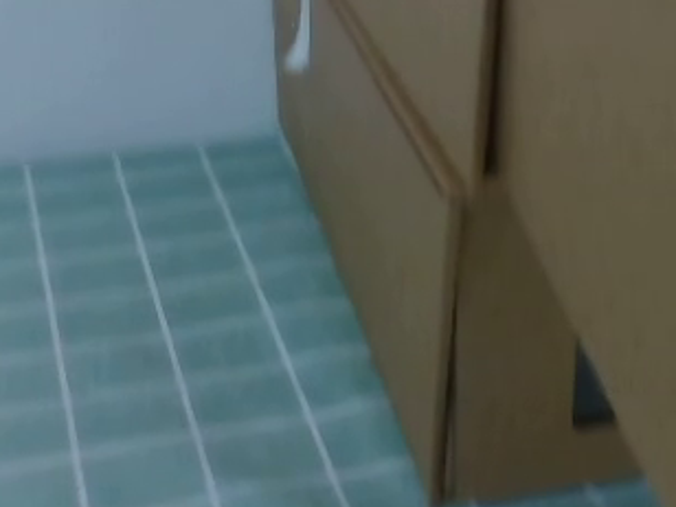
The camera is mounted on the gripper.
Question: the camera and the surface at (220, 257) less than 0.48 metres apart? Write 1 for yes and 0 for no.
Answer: 0

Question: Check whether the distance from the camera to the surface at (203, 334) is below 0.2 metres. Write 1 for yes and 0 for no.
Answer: 0

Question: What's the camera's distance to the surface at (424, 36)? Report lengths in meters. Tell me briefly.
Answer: Around 0.462 metres.

